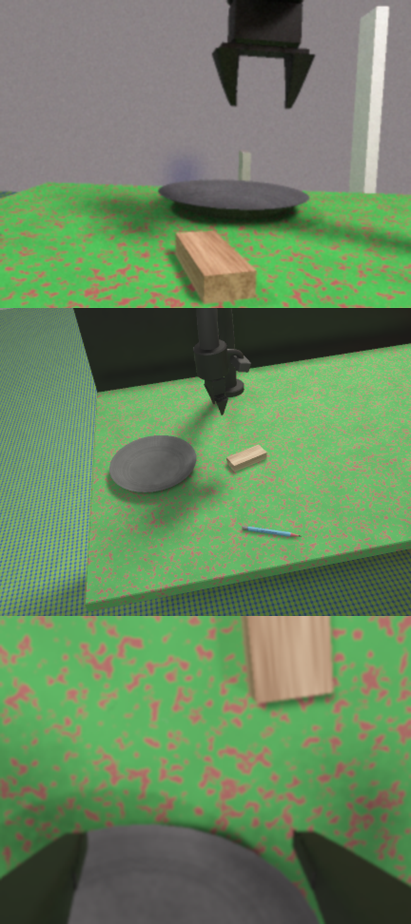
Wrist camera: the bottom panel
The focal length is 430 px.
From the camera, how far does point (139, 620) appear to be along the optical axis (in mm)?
218

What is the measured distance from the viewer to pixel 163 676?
0.760ft

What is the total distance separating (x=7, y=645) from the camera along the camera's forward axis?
216 mm

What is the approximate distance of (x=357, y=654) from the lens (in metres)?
0.237

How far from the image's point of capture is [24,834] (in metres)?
0.263

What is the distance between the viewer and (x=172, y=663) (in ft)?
0.751

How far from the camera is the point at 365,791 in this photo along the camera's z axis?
10.74 inches

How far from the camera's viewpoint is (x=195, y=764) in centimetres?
25.5

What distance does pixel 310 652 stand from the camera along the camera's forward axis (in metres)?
0.214
